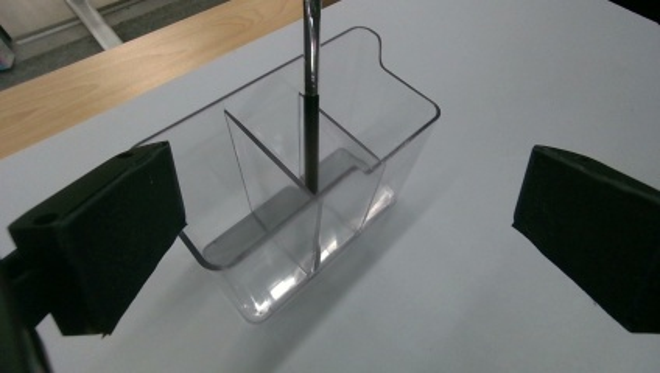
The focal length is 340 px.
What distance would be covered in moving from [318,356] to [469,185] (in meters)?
0.156

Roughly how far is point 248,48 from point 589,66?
0.331m

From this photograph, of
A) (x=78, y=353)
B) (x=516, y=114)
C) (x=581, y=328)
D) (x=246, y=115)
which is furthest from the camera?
(x=516, y=114)

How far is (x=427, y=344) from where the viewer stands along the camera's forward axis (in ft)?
0.619

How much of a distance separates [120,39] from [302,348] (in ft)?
4.754

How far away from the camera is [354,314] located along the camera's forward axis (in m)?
0.194

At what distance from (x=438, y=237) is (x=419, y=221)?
16mm

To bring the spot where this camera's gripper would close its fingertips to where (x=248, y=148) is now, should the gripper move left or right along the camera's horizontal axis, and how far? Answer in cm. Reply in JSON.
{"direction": "left", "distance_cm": 4.0}

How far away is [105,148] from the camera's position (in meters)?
0.241

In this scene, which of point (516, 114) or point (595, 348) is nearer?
point (595, 348)

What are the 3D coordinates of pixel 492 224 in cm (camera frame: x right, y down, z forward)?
(11.1, 2.6, 23.1)

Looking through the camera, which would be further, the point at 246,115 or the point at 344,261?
the point at 344,261

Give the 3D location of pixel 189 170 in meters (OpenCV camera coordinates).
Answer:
(-0.062, -0.007, 0.149)

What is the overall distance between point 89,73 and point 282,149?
0.235m

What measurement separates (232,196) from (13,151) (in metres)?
0.199

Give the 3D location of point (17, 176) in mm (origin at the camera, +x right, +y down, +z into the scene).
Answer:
(-208, -7, 223)

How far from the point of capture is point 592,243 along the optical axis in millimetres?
69

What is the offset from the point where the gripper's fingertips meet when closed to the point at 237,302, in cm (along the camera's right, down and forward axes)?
(-4.3, 5.2, 3.0)

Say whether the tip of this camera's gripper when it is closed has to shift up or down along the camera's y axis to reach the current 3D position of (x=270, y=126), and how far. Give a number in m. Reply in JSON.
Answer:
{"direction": "up", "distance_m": 0.026}

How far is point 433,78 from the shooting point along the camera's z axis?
0.305 m

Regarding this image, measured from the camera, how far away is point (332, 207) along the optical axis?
13.3 cm

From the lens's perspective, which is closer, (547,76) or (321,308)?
(321,308)

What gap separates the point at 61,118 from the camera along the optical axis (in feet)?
0.903

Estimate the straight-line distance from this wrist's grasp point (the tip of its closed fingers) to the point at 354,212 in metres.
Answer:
0.064

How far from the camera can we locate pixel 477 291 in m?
0.206

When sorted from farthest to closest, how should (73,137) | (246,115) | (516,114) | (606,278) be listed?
(516,114)
(73,137)
(246,115)
(606,278)

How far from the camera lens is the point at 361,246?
21.7 cm
